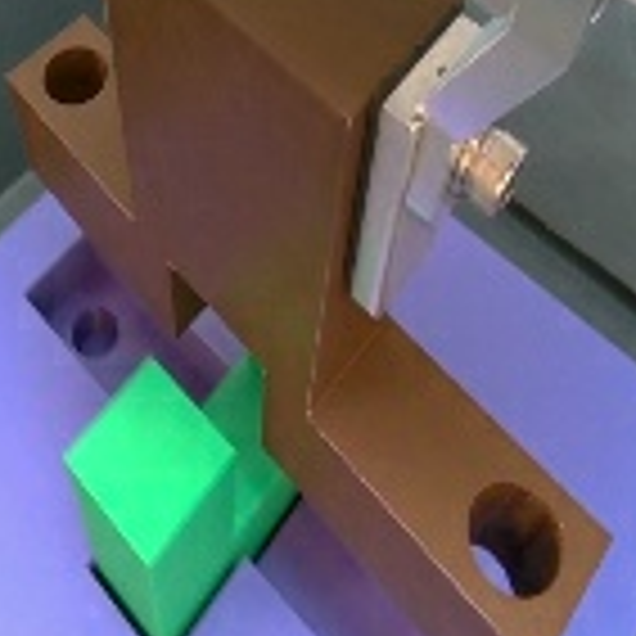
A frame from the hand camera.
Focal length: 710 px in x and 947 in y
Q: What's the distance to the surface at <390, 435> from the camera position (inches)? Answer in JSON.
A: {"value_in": 6.4}
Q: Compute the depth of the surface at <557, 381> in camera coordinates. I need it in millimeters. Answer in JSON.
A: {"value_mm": 257}
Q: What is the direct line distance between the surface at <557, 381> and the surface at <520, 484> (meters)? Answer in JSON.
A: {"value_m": 0.104}
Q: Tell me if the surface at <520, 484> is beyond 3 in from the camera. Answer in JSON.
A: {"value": true}
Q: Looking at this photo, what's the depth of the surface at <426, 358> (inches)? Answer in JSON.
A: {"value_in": 6.8}
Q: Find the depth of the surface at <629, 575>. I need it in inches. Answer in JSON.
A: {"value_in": 9.0}
